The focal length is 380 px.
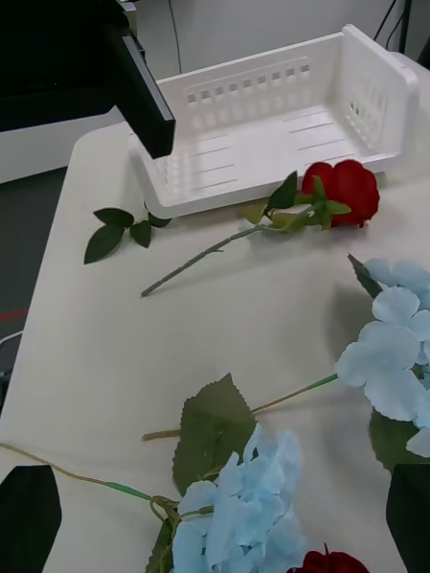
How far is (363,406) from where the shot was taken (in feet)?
1.067

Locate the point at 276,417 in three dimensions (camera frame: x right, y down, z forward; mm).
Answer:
(55, 117, 334)

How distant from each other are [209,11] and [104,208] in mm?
1770

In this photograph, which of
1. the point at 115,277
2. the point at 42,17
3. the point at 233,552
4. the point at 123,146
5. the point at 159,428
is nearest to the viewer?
the point at 42,17

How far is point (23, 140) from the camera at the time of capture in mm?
2221

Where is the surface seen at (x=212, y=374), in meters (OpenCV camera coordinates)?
(-0.003, 0.088, 0.377)

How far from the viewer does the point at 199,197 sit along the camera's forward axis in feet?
1.672

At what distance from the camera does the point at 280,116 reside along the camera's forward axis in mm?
688

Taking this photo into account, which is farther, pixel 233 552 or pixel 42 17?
pixel 233 552

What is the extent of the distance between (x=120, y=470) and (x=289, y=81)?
65.1 cm

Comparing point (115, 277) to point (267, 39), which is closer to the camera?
point (115, 277)

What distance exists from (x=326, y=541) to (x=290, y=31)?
2.293 m

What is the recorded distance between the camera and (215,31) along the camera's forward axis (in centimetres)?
189.9

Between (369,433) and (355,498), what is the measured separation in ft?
0.172

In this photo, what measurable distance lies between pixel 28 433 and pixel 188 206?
1.084ft

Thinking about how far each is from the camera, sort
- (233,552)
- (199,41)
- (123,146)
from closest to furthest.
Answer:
(233,552)
(123,146)
(199,41)

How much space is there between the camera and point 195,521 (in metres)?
0.219

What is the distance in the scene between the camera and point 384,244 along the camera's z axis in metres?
0.444

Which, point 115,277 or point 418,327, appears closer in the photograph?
point 418,327

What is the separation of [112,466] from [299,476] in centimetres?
16.5

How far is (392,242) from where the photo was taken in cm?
44.4

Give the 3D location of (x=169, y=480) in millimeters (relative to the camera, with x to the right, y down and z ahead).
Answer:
(-38, 165, 318)

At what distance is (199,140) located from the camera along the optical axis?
693 mm
